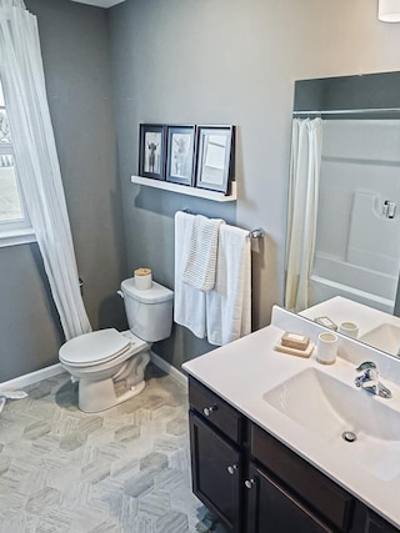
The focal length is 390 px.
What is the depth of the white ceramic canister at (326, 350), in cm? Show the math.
Endpoints: (328, 332), (325, 364)
Physical size ~ 12.8 cm
Apparent size = sqrt((328 - 325)**2 + (364 - 332)**2) = 32 px
Distance = focal length * physical size / apparent size = 390 * 12.8 / 32 = 156.0 cm
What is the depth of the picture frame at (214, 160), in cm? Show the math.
Endpoints: (217, 125), (214, 191)
Physical size ~ 33.7 cm
Apparent size = sqrt((217 - 214)**2 + (191 - 125)**2) = 66 px
Distance = focal length * physical size / apparent size = 390 * 33.7 / 66 = 199.1 cm
